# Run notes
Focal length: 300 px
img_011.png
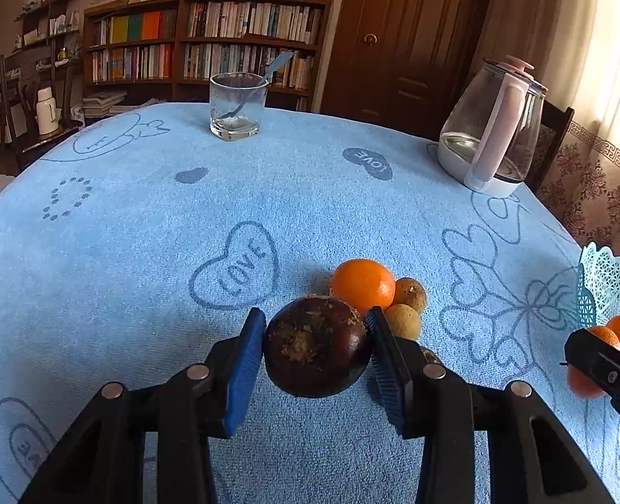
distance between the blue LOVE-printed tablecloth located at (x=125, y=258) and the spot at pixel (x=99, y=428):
158 mm
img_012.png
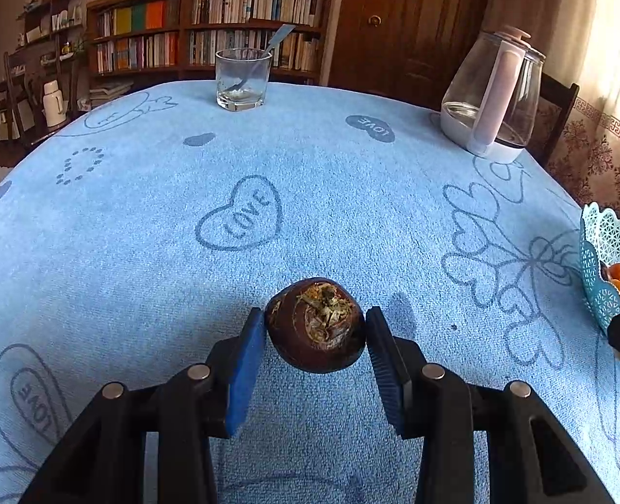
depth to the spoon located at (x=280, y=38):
284 mm
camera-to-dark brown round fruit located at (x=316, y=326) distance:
110 mm
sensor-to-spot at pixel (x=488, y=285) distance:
193 mm
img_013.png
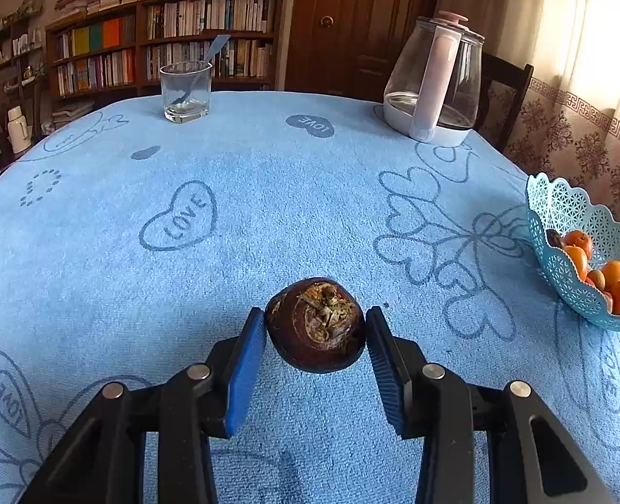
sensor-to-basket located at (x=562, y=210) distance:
265 mm
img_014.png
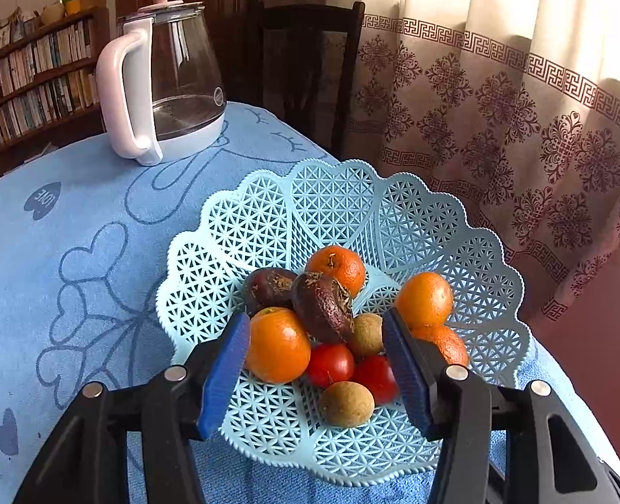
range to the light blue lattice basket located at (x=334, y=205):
238 mm
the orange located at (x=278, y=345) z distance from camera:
141 mm
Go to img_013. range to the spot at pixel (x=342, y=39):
1419 mm
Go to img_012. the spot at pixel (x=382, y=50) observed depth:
1414 mm
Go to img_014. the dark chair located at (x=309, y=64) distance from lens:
908 mm
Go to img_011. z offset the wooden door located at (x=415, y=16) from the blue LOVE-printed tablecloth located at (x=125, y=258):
1045 mm
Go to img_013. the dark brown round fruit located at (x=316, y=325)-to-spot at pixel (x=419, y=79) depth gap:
283 mm
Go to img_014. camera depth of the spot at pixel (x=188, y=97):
294 mm
